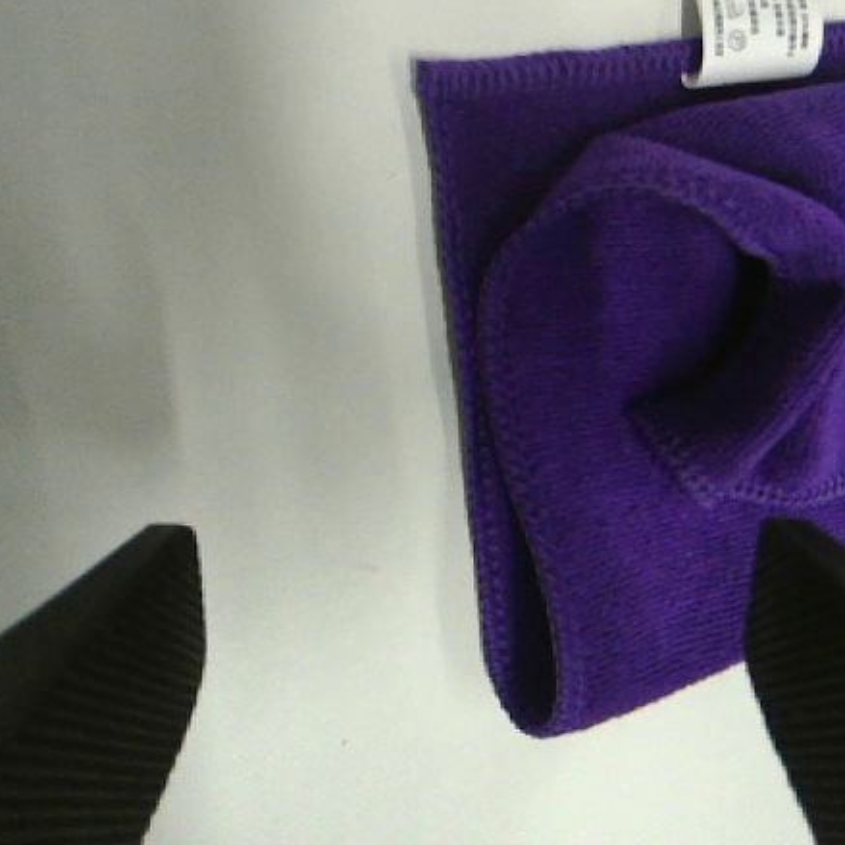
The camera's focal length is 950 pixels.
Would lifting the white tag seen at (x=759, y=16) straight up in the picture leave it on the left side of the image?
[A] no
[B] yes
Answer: A
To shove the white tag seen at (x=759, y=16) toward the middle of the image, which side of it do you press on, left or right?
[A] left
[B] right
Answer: B
